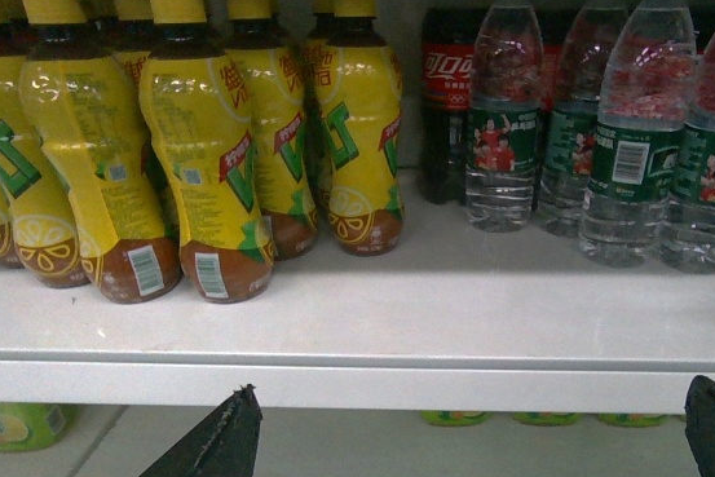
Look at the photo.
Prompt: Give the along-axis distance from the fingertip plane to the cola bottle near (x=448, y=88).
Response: 17.6 inches

